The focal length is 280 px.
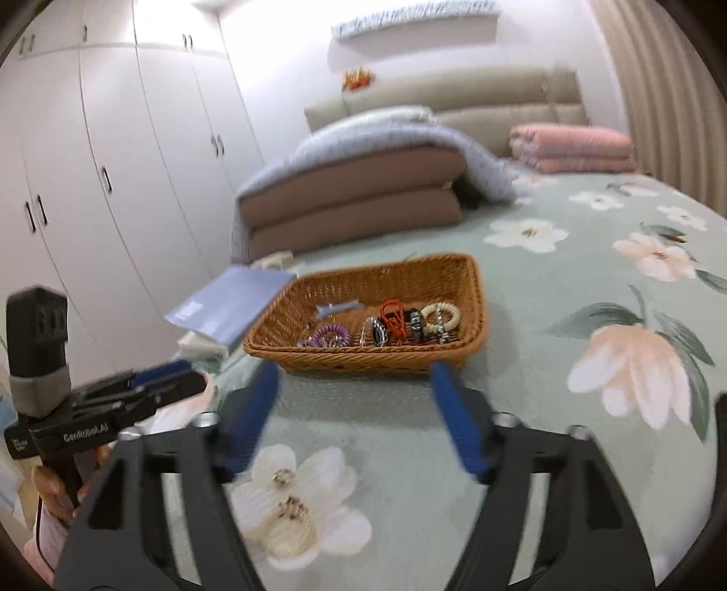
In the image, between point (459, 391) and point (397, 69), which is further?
point (397, 69)

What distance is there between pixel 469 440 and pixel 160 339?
1.394 metres

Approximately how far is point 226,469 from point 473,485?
20.4 centimetres

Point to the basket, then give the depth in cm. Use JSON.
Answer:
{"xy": [364, 273], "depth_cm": 43.1}

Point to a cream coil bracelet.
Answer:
[441,316]

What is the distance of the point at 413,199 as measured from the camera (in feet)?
2.229

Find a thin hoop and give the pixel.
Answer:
(289, 539)

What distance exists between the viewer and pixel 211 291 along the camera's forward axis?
574 mm

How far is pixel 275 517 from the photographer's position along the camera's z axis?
187 mm

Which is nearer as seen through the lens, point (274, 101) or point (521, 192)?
point (521, 192)

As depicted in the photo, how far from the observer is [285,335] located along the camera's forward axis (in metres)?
0.401

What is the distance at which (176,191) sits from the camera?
4.031 ft

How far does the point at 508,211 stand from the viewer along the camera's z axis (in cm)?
66.9

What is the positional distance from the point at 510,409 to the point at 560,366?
3.17 inches

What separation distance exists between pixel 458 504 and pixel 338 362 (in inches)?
7.08

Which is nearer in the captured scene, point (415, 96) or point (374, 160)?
point (374, 160)

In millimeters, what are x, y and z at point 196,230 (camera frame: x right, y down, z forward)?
(-884, -344, 1373)

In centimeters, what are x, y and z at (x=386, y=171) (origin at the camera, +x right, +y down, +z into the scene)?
(8.2, -30.3, 66.3)

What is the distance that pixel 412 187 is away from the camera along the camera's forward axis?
2.237 ft

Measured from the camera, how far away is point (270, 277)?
62.6 centimetres
